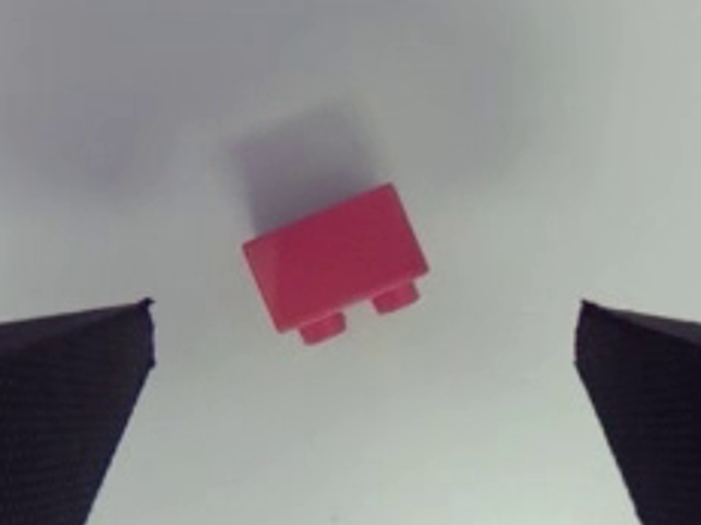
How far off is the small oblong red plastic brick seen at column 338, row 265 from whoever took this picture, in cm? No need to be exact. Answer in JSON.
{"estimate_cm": 13}
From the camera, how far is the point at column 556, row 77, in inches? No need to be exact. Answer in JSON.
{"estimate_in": 6}
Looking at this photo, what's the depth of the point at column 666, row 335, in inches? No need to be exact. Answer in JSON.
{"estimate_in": 3}
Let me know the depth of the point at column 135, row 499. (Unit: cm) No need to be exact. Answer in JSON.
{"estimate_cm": 16}
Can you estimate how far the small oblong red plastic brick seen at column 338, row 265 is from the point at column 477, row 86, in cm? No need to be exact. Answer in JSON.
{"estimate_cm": 6}
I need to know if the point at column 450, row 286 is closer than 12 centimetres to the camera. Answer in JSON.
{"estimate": false}
